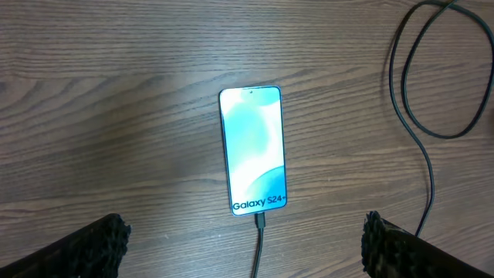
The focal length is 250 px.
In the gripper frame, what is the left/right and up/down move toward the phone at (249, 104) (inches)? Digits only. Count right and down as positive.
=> [0.1, 0.9]
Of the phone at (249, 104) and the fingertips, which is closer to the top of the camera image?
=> The phone at (249, 104).
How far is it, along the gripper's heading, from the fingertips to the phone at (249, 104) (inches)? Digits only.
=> 8.6
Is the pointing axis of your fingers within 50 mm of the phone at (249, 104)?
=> Yes.
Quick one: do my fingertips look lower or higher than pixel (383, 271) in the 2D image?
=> Higher.
